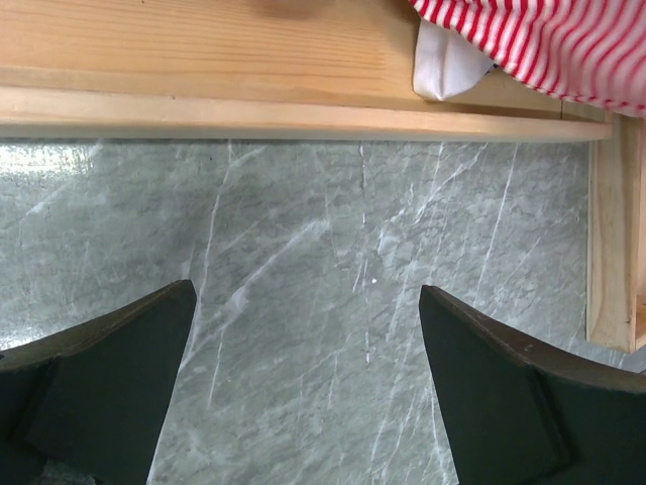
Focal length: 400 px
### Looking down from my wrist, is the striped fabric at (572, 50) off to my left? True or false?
False

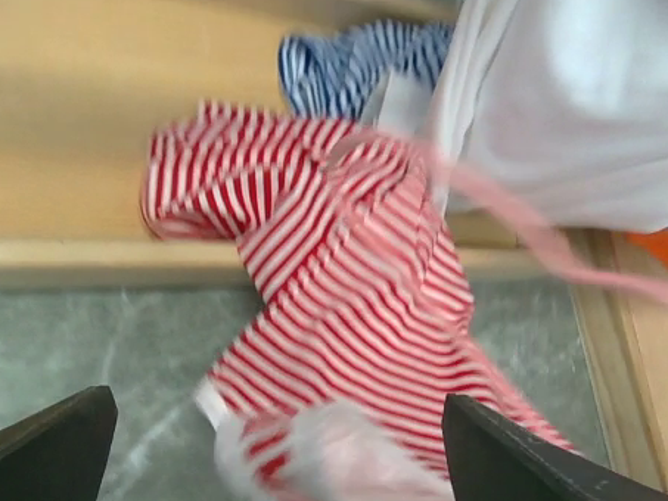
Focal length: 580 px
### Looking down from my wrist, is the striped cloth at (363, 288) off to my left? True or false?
False

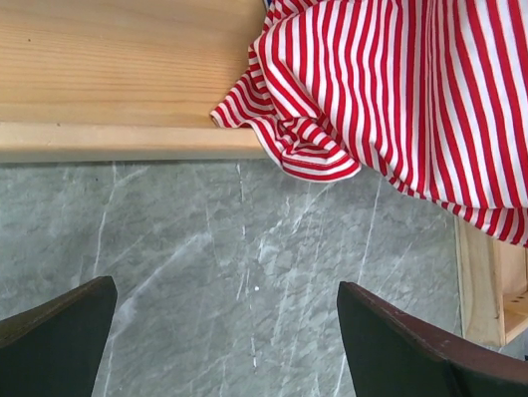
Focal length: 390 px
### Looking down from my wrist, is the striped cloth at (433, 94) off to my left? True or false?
False

